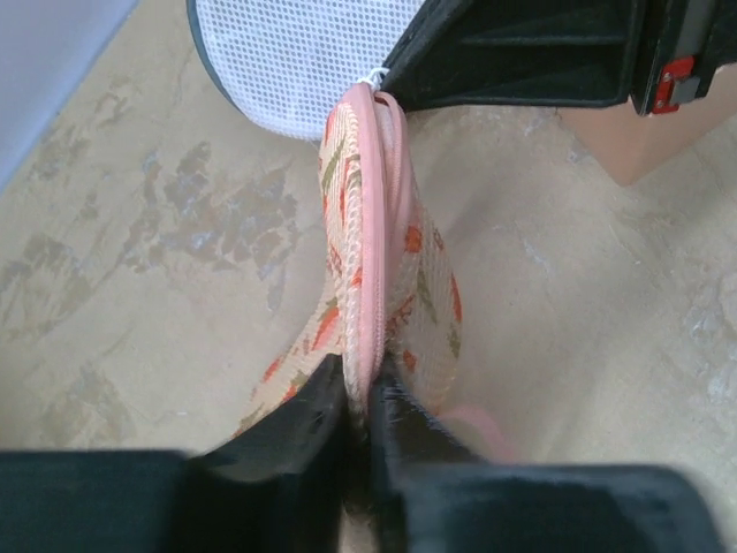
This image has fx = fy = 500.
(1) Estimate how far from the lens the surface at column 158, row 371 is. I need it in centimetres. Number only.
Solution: 39.8
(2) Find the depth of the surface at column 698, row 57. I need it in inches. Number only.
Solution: 5.1
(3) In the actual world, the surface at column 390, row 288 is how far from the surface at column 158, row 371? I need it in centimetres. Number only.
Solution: 32.4
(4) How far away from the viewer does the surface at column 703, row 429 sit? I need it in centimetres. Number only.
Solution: 26.8
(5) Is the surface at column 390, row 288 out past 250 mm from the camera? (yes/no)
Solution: no
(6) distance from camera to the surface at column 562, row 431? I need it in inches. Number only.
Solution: 11.5
